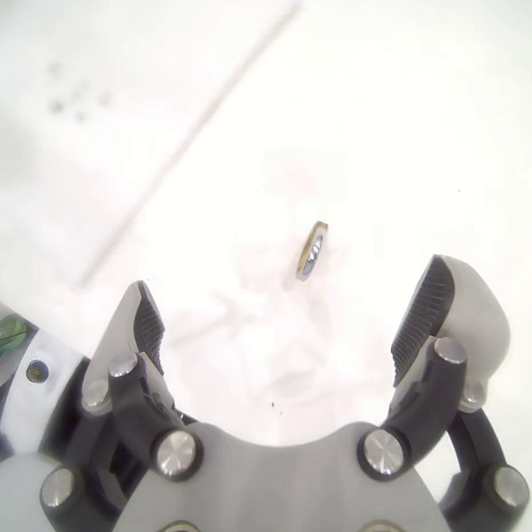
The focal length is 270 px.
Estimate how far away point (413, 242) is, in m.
0.221
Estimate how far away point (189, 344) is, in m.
0.246
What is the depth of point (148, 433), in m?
0.063
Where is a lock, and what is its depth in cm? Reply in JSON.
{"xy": [312, 250], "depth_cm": 22.7}
